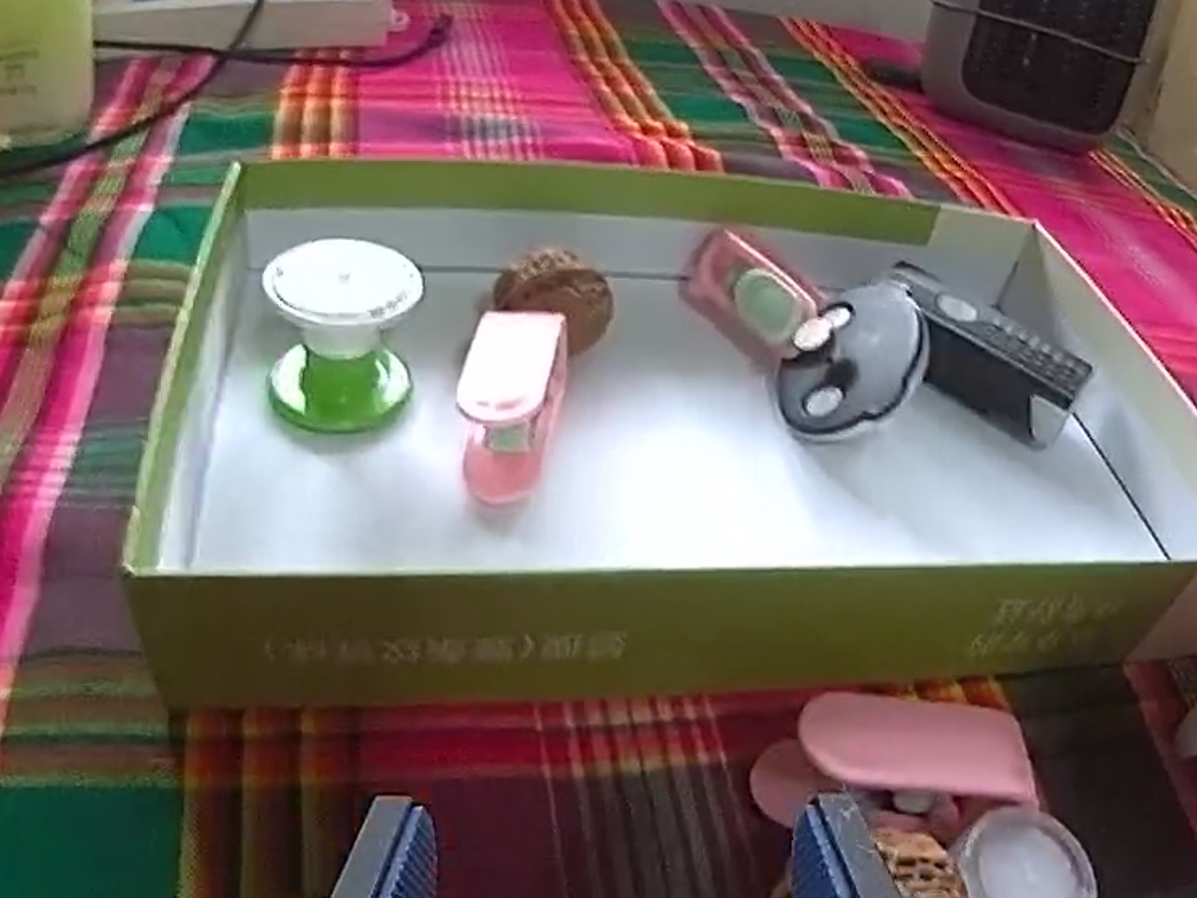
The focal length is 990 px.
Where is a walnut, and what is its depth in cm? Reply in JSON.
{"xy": [554, 288], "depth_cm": 22.9}
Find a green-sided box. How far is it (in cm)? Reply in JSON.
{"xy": [692, 622], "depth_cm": 16.4}
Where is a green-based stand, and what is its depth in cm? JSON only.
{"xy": [338, 337], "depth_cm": 20.0}
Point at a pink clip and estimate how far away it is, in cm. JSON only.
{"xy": [514, 411], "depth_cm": 19.1}
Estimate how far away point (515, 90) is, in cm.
37.0
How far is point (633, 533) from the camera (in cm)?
20.9
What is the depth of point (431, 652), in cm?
15.8
